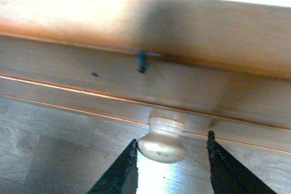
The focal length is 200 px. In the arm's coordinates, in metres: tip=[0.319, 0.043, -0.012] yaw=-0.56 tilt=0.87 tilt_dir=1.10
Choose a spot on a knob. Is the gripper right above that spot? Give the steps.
Knob: at (162, 145)
Where the gripper would land: (169, 144)
Gap right in the image ~ -0.003 m
Gap up in the image ~ -0.003 m
Image right, in the arm's axes = (cos(yaw), sin(yaw)) = (cos(-0.56), sin(-0.56)) = (0.847, -0.531)
Image up, in the arm's axes = (-sin(yaw), cos(yaw)) = (0.531, 0.847)
Move = gap right * image right + gap up * image up = -0.003 * (0.847, -0.531) + (-0.003) * (0.531, 0.847) = (-0.004, -0.001) m
Goal = tip + move = (0.319, 0.043) + (-0.004, -0.001) = (0.315, 0.042) m
Distance to move = sqrt((-0.004)**2 + (-0.001)**2) = 0.004 m
Lined up (within 0.02 m)? 0.004 < 0.02, so yes
